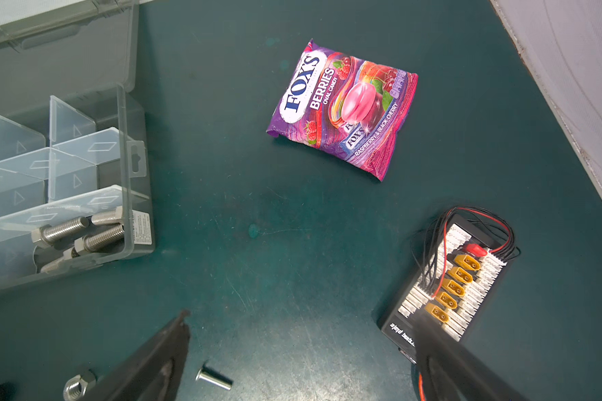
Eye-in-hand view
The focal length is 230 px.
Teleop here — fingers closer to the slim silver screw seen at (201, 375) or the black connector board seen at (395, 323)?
Weighing the slim silver screw seen at (201, 375) against the black connector board seen at (395, 323), the one closer to the hand is the black connector board.
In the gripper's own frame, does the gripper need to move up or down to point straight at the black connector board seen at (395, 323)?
For pointing at the black connector board seen at (395, 323), the required vertical shift in the gripper's own frame is down.
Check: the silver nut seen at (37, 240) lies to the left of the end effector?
Yes.
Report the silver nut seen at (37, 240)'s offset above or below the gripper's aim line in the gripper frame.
For the arm to point straight at the silver nut seen at (37, 240), its up/down shift in the gripper's own frame is 0.070 m down.
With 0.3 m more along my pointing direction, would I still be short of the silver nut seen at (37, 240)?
No.
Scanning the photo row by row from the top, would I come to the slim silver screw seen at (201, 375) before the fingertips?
No.
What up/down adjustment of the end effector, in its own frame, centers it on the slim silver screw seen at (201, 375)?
The TCP, moving up or down in gripper coordinates to center on the slim silver screw seen at (201, 375), needs to go 0.175 m down.
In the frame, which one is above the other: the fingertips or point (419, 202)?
Point (419, 202) appears above the fingertips in the frame.
